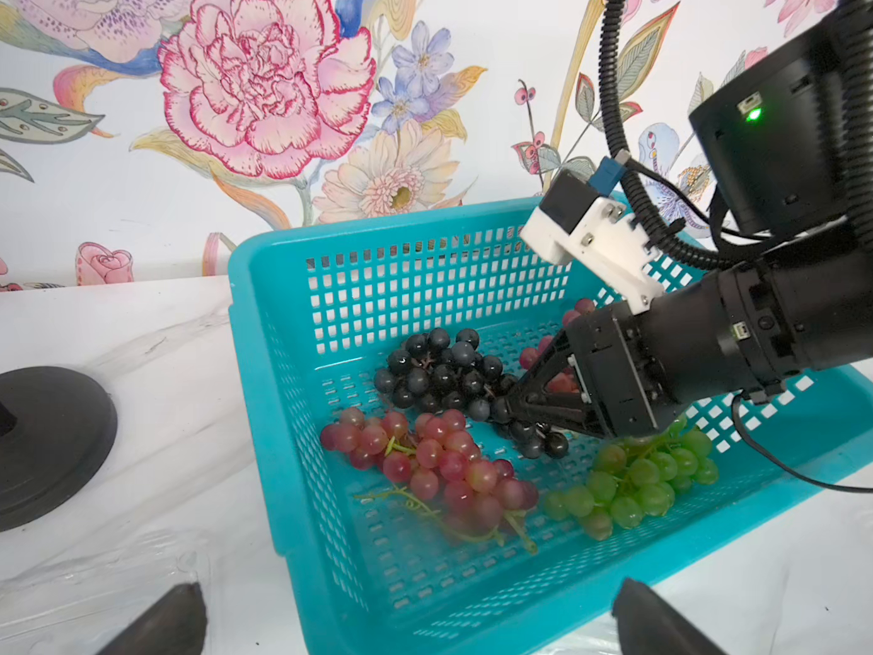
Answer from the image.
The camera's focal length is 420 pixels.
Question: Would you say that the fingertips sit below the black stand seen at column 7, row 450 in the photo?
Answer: Yes.

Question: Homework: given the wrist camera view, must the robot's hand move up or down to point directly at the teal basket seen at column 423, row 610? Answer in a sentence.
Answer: Nudge it down.

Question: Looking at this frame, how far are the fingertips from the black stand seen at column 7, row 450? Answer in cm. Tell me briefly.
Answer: Roughly 30 cm.

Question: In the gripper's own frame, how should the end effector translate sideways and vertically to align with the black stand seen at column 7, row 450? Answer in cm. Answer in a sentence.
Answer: It's 25 cm left and 7 cm down.

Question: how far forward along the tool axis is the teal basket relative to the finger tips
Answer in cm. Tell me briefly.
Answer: Roughly 10 cm ahead of the tips.

